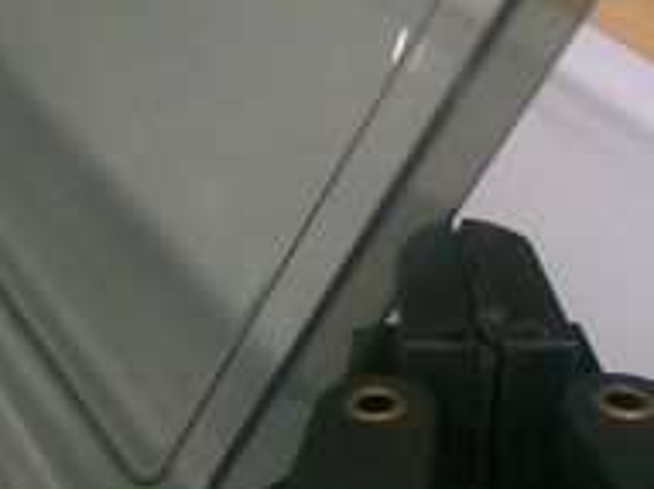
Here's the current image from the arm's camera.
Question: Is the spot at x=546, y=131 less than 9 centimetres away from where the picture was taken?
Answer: nope

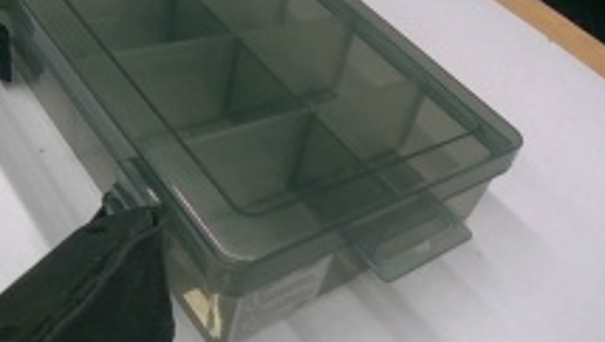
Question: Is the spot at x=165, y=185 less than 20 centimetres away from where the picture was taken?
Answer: yep

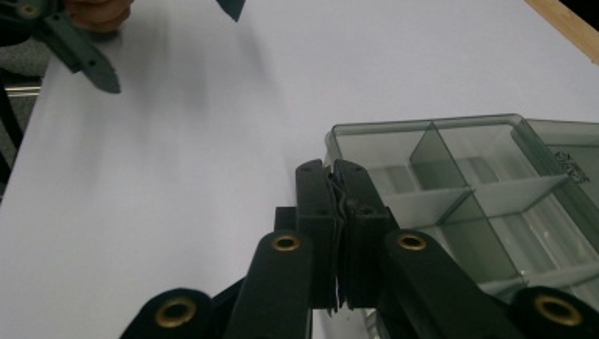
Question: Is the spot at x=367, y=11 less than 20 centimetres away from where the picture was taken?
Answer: nope

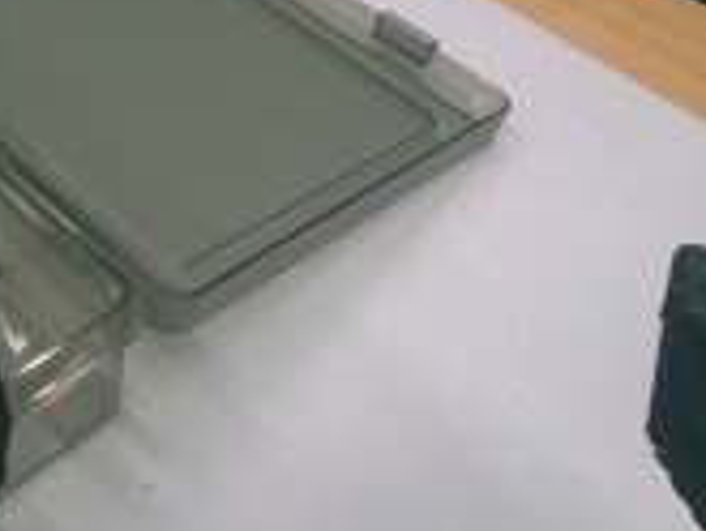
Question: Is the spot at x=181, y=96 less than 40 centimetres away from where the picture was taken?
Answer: yep

